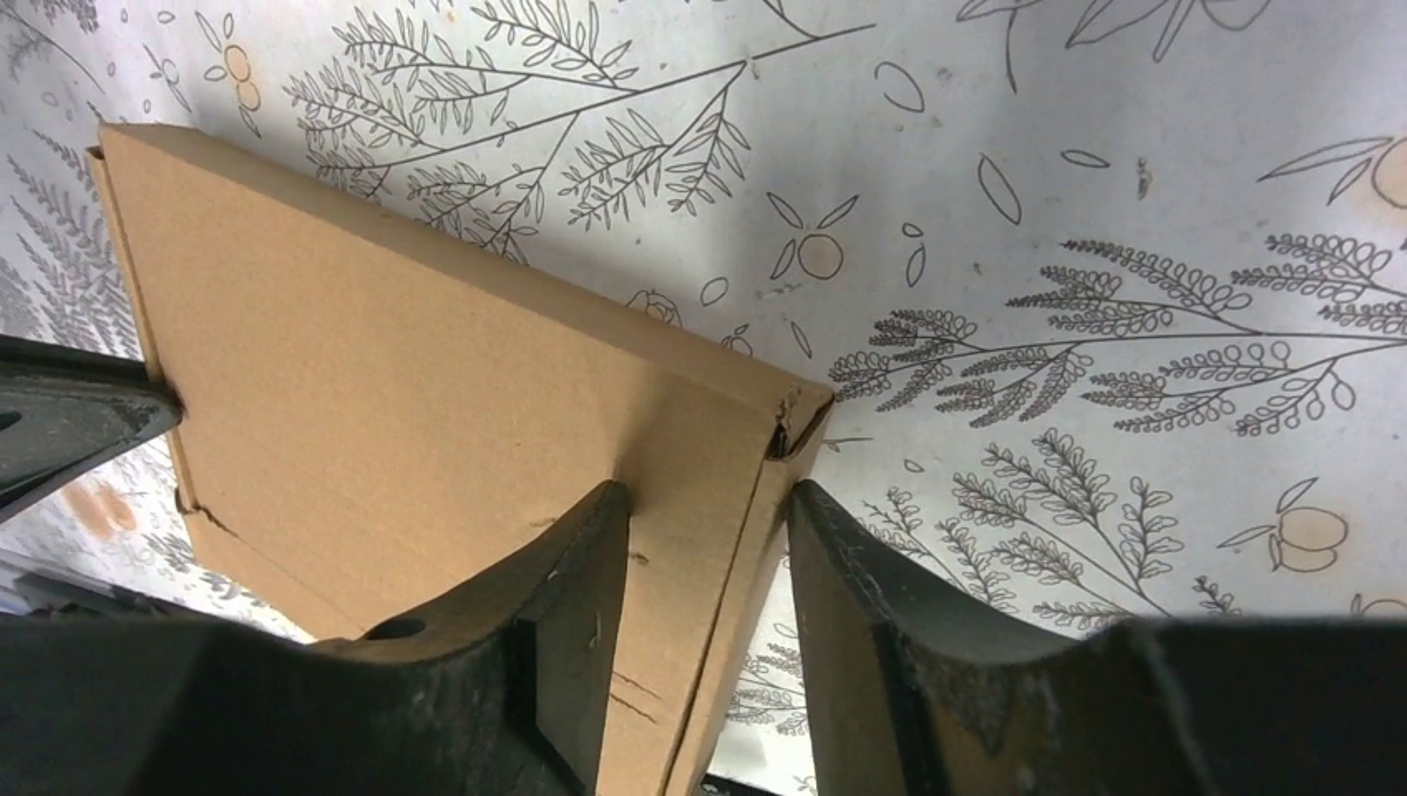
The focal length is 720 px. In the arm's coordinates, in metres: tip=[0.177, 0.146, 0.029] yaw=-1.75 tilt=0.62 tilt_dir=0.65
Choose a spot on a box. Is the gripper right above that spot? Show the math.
Box: pixel (422, 390)
Going straight down, the gripper lands at: (706, 494)
Gap right in the picture ≈ -0.069 m
Gap up in the picture ≈ 0.013 m
Picture right, in the arm's axes = (cos(yaw), sin(yaw)) = (cos(-1.75), sin(-1.75)) = (-0.178, -0.984)
Picture up, in the arm's axes = (-sin(yaw), cos(yaw)) = (0.984, -0.178)
Move = gap right × picture right + gap up × picture up = -0.069 × (-0.178, -0.984) + 0.013 × (0.984, -0.178) = (0.025, 0.066) m
Target = tip + move = (0.177, 0.146) + (0.025, 0.066) = (0.202, 0.212) m
Length of the move = √(0.025² + 0.066²) = 0.071 m
Lined up (within 0.02 m)? 0.071 ≥ 0.02, so no
